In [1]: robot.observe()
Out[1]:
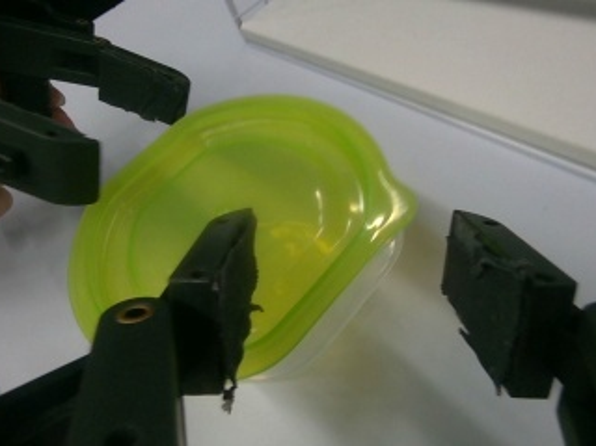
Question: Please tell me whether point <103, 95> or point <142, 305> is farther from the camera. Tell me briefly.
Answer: Point <103, 95> is the more distant one.

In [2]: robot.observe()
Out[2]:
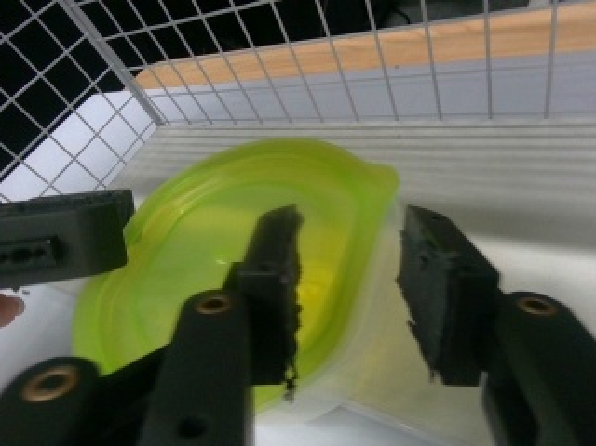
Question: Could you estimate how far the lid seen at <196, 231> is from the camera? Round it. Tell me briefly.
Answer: About 15 cm.

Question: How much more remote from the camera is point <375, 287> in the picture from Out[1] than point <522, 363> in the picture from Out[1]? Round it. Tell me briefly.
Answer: Approximately 9 cm.

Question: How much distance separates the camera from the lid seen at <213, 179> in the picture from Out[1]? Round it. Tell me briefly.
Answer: I'd estimate 15 cm.

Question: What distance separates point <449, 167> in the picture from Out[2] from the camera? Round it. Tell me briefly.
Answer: That's 19 cm.

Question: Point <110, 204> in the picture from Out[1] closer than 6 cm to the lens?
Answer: No.

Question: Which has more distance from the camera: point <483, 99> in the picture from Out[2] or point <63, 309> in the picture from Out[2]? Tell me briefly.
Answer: Point <63, 309> in the picture from Out[2] is further.

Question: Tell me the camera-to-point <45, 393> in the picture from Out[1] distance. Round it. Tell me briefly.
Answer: Looks like 6 cm.

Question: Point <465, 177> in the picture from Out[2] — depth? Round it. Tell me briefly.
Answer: 19 cm.

